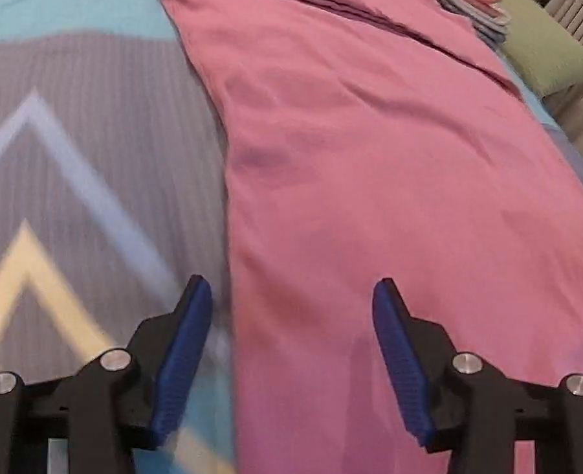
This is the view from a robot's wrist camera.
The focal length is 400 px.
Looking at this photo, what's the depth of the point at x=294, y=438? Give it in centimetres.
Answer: It's 10.5 centimetres away.
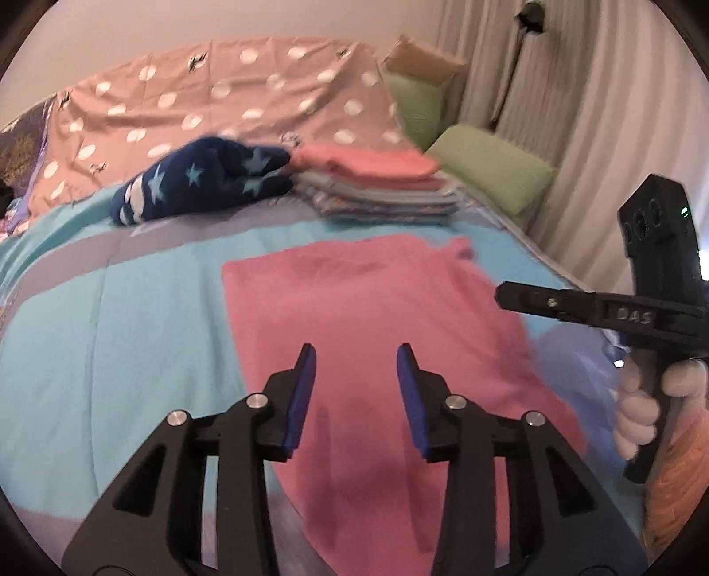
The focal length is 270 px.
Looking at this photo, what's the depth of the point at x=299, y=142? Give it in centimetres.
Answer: It's 74.5 centimetres away.
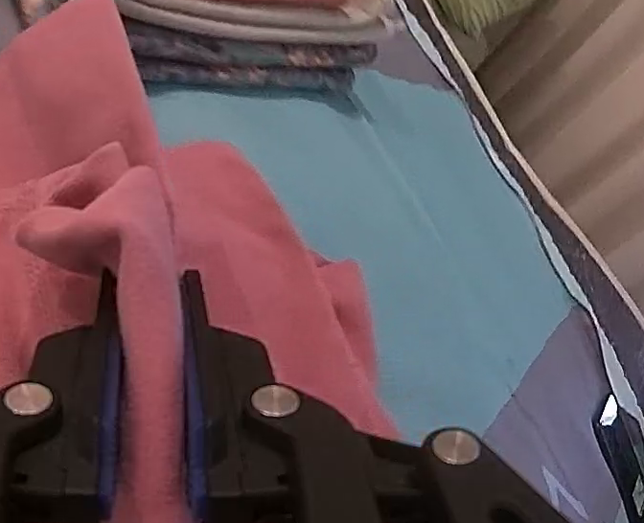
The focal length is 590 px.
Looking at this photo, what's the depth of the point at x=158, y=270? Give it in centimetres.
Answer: It's 10.4 centimetres away.
